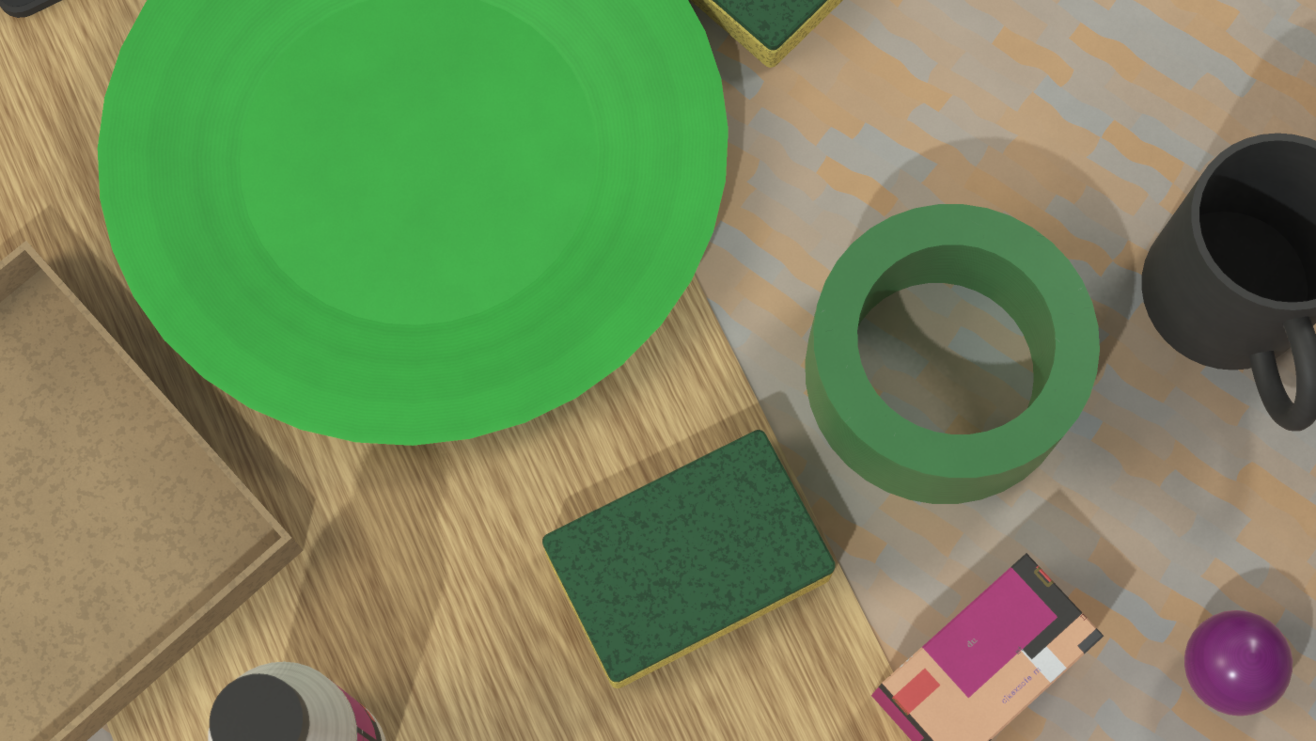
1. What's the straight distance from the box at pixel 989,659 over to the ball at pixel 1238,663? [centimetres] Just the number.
9.3
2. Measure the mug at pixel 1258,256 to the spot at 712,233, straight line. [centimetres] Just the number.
22.4
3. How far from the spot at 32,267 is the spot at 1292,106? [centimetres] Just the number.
52.7
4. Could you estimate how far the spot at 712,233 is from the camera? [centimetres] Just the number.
84.5
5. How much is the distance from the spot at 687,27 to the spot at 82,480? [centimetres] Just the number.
30.6
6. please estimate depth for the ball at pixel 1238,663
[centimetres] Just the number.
75.8
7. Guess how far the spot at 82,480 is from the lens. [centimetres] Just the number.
81.3
